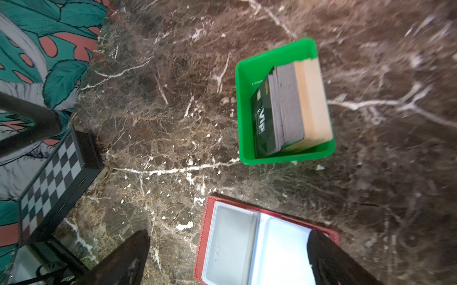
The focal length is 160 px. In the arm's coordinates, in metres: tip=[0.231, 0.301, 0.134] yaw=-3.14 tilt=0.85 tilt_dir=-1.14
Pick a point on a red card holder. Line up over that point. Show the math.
Red card holder: pixel (211, 199)
Going straight down, the gripper lands at: (264, 218)
Gap right in the image ≈ -0.073 m
Gap up in the image ≈ 0.020 m
Image right, in the arm's axes = (cos(yaw), sin(yaw)) = (cos(-3.14), sin(-3.14)) = (-1.000, -0.002)
Image up, in the arm's axes = (-sin(yaw), cos(yaw)) = (0.002, -1.000)
Move = gap right · image right + gap up · image up = -0.073 · (-1.000, -0.002) + 0.020 · (0.002, -1.000) = (0.073, -0.020) m
Target = tip + move = (0.231, 0.301) + (0.073, -0.020) = (0.304, 0.281) m
Length of the move = √(0.073² + (-0.020)²) = 0.076 m
Lined up to begin with (within 0.02 m)? 0.076 ≥ 0.02, so no
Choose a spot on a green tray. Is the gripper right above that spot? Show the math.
Green tray: pixel (253, 68)
Going straight down, the gripper lands at: (264, 218)
Gap right in the image ≈ 0.003 m
Gap up in the image ≈ 0.179 m
Image right, in the arm's axes = (cos(yaw), sin(yaw)) = (cos(-3.14), sin(-3.14)) = (-1.000, -0.002)
Image up, in the arm's axes = (-sin(yaw), cos(yaw)) = (0.002, -1.000)
Move = gap right · image right + gap up · image up = 0.003 · (-1.000, -0.002) + 0.179 · (0.002, -1.000) = (-0.003, -0.179) m
Target = tip + move = (0.231, 0.301) + (-0.003, -0.179) = (0.228, 0.122) m
Length of the move = √((-0.003)² + (-0.179)²) = 0.179 m
Lined up (within 0.02 m)? 0.179 ≥ 0.02, so no
